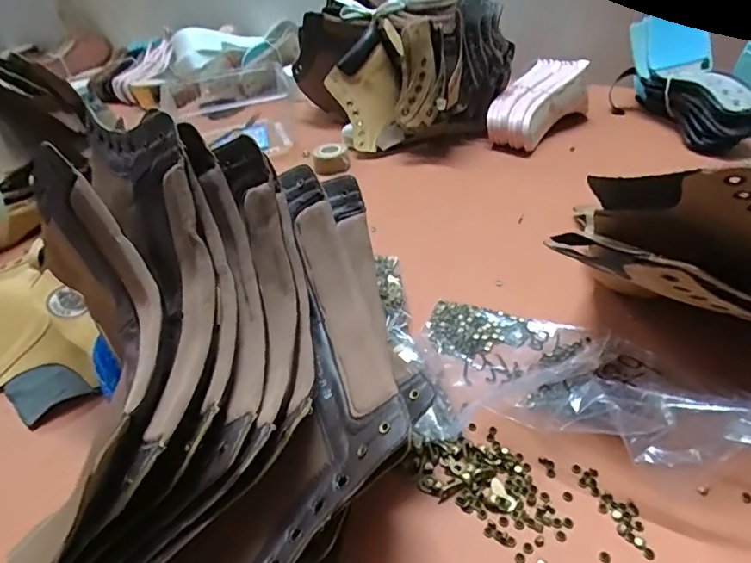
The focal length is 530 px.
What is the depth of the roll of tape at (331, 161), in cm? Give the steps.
Edges: (312, 159), (350, 160)
Actual size ≈ 5.1 cm
Size in the image = √((350 - 312)² + (160 - 159)²) = 38 px
Distance from the camera = focal length · actual size / size in the image = 530 · 5.1 / 38 = 71.1 cm
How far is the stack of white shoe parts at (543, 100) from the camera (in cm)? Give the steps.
Edges: (487, 133), (589, 64)
Actual size ≈ 16.8 cm
Size in the image = √((589 - 487)² + (133 - 64)²) = 123 px
Distance from the camera = focal length · actual size / size in the image = 530 · 16.8 / 123 = 72.4 cm
